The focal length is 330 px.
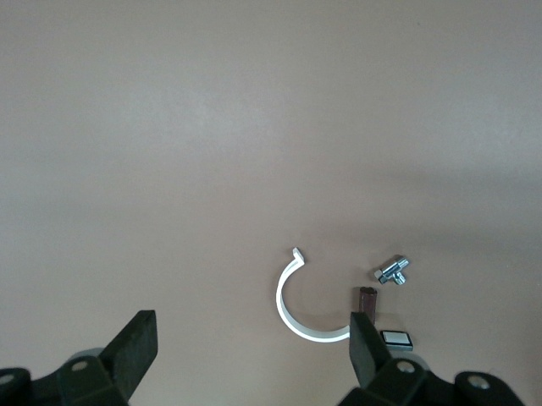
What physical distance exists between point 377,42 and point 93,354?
0.544m

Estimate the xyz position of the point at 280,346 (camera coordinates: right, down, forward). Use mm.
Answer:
(13, 265, 621)

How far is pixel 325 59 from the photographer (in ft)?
1.699

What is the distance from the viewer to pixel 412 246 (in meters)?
0.556

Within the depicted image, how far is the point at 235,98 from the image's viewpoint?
21.48 inches

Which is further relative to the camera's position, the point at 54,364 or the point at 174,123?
the point at 54,364

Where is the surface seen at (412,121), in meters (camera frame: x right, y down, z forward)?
(0.221, -0.136, 0.519)

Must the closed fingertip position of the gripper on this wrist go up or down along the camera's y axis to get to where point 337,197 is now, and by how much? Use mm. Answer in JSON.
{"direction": "up", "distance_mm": 78}

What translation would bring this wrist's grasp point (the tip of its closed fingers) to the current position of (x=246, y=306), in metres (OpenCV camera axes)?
(-0.042, 0.125, 0.450)

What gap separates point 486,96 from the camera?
0.500 m

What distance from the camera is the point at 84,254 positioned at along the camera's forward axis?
63.5cm

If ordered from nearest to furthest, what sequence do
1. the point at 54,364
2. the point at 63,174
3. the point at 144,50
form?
the point at 144,50 < the point at 63,174 < the point at 54,364

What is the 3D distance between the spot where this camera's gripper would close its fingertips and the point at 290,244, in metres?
0.419

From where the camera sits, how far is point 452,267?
0.554 meters

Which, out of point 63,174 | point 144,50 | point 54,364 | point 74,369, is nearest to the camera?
point 74,369

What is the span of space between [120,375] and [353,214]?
48.1cm

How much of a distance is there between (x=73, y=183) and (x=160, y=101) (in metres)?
0.231

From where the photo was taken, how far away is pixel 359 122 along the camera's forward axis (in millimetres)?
529

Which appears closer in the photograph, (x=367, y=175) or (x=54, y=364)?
(x=367, y=175)

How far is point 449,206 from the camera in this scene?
0.537 meters

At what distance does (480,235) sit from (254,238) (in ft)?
1.246

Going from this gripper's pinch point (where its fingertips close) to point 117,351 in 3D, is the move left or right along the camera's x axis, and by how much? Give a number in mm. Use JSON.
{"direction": "left", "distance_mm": 45}

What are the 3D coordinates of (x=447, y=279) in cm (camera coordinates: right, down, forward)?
(29.8, 12.5, 55.9)

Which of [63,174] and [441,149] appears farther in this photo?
[63,174]

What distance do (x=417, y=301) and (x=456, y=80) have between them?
369 millimetres

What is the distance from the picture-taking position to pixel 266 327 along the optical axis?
617 mm

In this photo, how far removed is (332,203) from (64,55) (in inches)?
20.88
